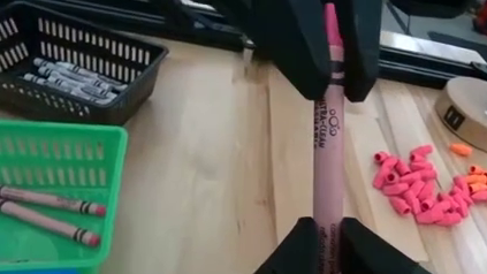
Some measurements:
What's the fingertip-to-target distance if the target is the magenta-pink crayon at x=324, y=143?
Around 26 millimeters
